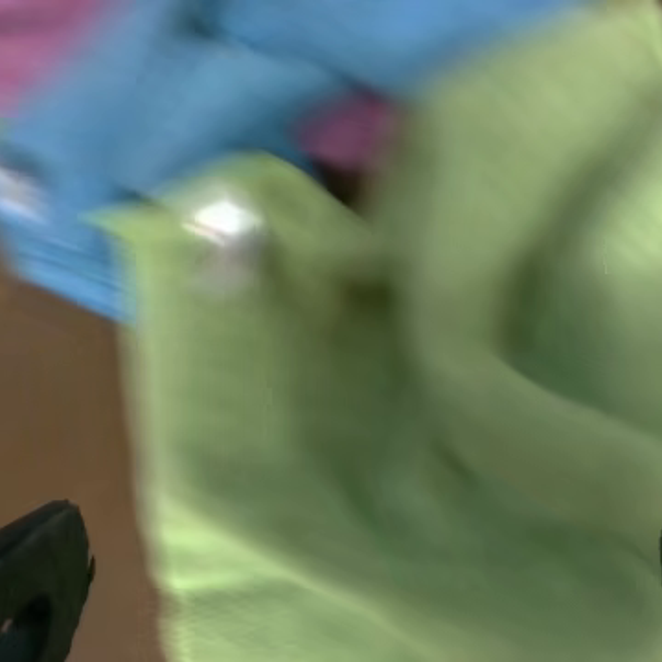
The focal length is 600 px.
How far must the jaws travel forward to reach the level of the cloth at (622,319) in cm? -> 9.5 centimeters
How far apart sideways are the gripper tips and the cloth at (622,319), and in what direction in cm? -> 7.8 centimeters to the right
